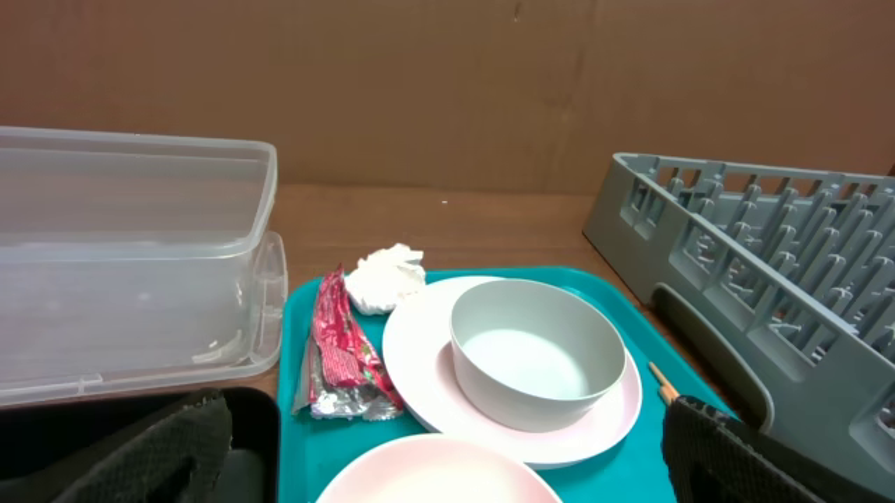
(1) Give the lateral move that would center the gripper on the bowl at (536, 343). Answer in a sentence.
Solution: The lateral move that lines the hand up with the bowl at (536, 343) is 7.0 centimetres to the right.
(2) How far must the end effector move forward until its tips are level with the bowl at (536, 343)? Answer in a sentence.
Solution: To be level with the bowl at (536, 343), the gripper must still advance 22.3 centimetres.
